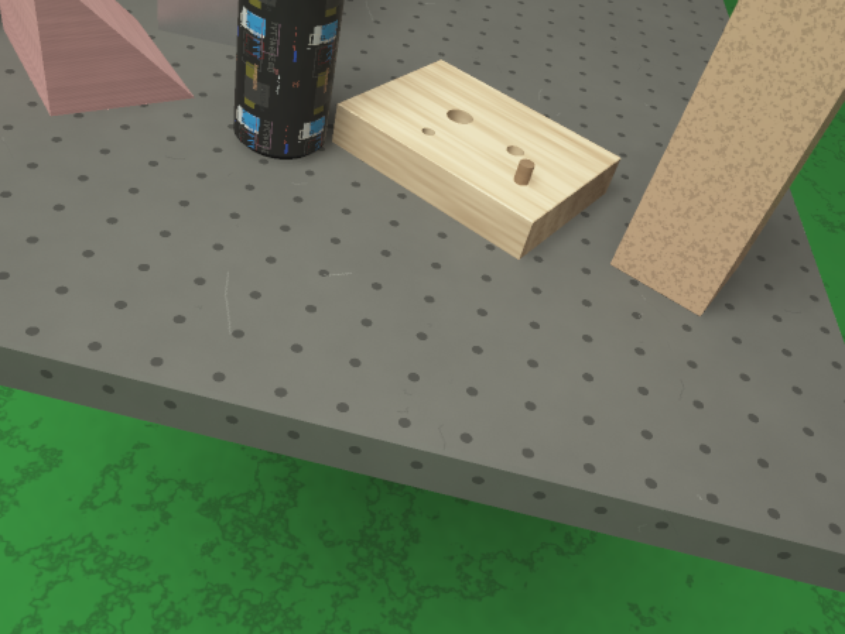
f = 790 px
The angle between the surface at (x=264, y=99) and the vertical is 0 deg.
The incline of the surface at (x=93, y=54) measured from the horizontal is 90 deg.
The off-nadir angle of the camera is 48 deg.
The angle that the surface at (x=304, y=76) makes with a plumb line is 0 deg.
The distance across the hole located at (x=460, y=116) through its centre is 0.6 inches.
